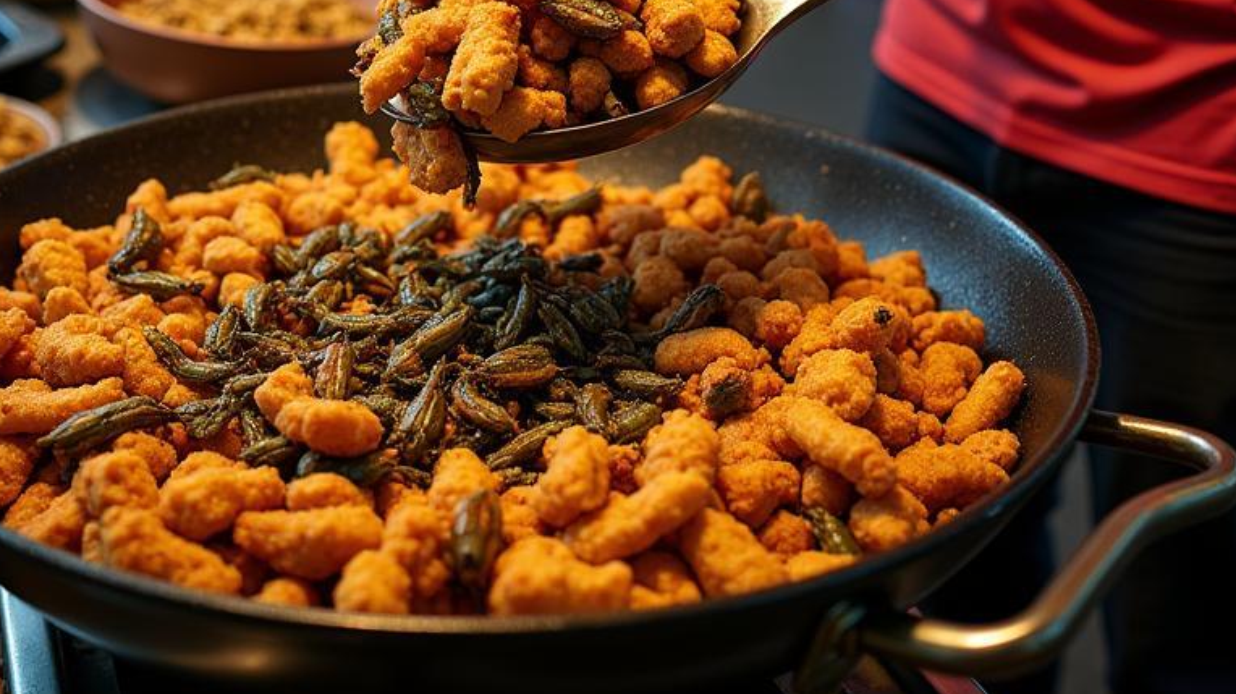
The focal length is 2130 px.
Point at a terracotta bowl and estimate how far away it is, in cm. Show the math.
Location: (201, 54)
Edges: (84, 18), (369, 28)
Size in pixels = √((369 - 84)² + (28 - 18)²) = 285 px
Real size ≈ 16.6 cm
Distance from the camera = focal length × real size / size in pixels = 2130 × 16.6 / 285 = 124.1 cm
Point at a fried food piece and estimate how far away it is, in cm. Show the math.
Location: (308, 537)
Edges: (233, 539), (384, 534)
Size in pixels = √((384 - 233)² + (539 - 534)²) = 151 px
Real size ≈ 5.5 cm
Distance from the camera = focal length × real size / size in pixels = 2130 × 5.5 / 151 = 77.6 cm
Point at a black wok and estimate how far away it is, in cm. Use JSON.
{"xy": [542, 646], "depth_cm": 71.1}
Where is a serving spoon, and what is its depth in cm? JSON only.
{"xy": [754, 2], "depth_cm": 94.9}
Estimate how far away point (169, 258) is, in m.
0.966
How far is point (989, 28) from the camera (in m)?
1.140
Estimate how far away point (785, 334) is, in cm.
90.7
